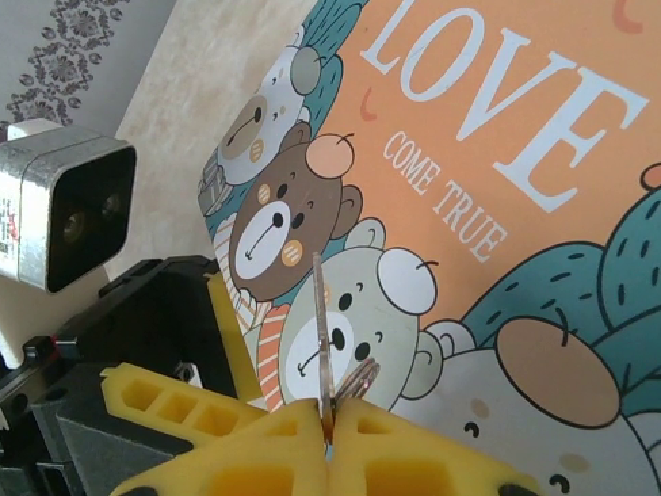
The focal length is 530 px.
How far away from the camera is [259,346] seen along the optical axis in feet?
0.478

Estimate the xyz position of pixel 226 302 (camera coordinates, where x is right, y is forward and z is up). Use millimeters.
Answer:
(-41, 209, -21)

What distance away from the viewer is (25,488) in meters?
0.155

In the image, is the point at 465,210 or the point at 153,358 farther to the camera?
the point at 153,358

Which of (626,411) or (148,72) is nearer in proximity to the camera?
(626,411)

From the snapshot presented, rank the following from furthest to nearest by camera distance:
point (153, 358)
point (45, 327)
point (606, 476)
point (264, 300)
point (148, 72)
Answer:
1. point (148, 72)
2. point (153, 358)
3. point (45, 327)
4. point (264, 300)
5. point (606, 476)

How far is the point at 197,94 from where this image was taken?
17.74 inches

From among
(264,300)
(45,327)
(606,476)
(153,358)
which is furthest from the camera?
(153,358)

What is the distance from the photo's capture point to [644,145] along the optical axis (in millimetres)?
85

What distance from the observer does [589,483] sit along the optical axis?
77 mm

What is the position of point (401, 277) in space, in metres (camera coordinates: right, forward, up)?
(0.015, 0.114, -0.006)

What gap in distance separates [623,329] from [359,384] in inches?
1.95

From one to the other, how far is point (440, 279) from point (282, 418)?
0.042m

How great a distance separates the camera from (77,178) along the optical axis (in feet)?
0.510

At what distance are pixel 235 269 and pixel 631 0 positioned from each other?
0.123m

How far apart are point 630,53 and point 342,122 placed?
7.4 cm

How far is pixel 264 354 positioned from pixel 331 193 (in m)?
0.046

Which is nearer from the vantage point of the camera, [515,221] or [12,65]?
[515,221]

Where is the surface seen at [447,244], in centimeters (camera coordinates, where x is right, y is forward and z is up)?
(2.3, 10.7, 0.1)

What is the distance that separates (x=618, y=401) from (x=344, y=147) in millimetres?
90

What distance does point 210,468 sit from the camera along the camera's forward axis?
0.228 feet

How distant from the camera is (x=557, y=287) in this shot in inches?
3.48

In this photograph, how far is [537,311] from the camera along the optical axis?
9.0 cm
